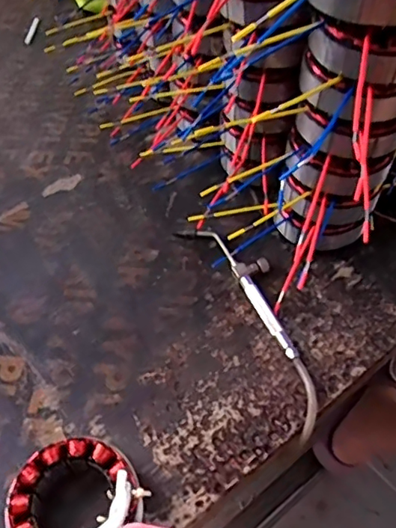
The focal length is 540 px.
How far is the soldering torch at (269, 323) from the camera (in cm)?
47.3
